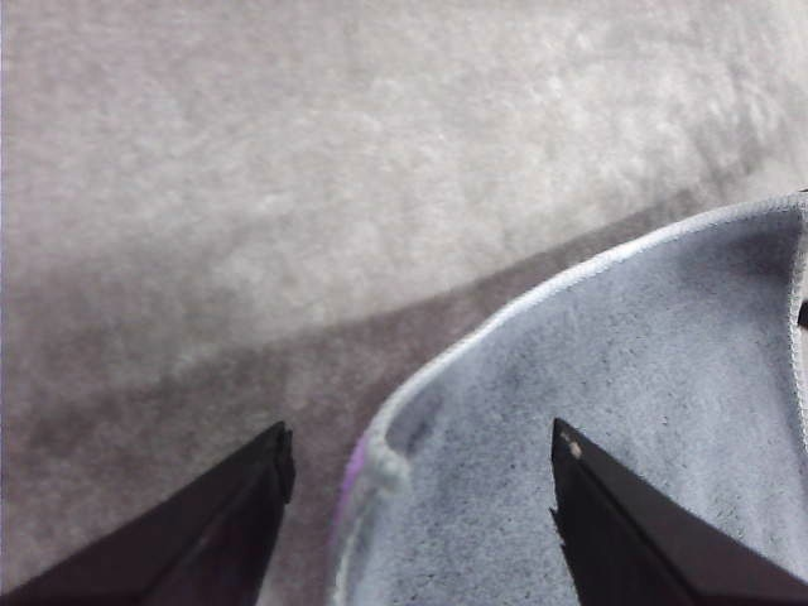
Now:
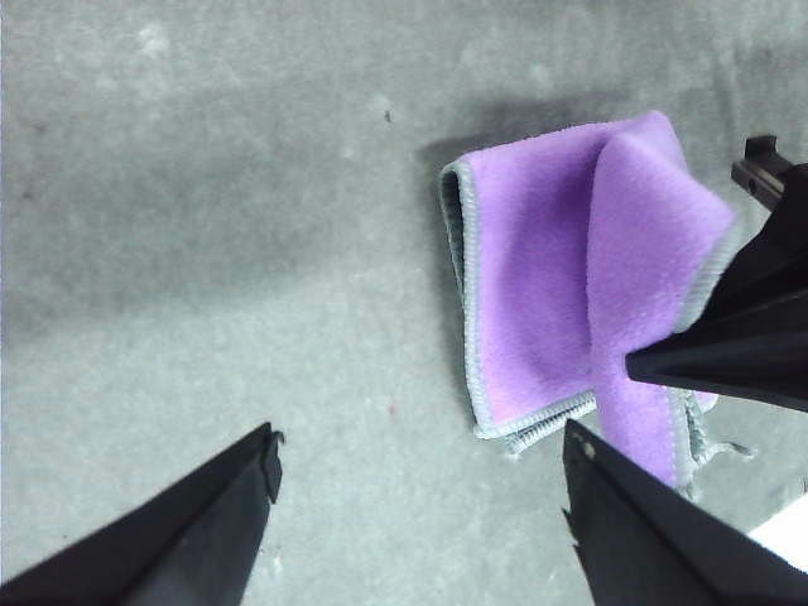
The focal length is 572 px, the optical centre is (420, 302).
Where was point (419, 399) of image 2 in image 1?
out of view
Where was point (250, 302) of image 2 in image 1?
out of view
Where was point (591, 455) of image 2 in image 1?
on the gripper
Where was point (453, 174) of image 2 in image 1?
out of view
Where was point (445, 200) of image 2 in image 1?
out of view
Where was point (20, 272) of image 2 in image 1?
out of view
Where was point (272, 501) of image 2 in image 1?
on the gripper
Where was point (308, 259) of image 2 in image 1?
out of view
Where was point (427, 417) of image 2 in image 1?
out of view
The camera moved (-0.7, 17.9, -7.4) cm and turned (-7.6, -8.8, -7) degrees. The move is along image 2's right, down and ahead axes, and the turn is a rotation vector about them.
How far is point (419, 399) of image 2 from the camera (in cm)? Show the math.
Same point in image 1: out of view, so can't triangulate
Depth by eye ≈ 23.4 cm
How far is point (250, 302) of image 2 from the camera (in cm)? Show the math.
Same point in image 1: out of view, so can't triangulate
Depth by eye ≈ 20.3 cm
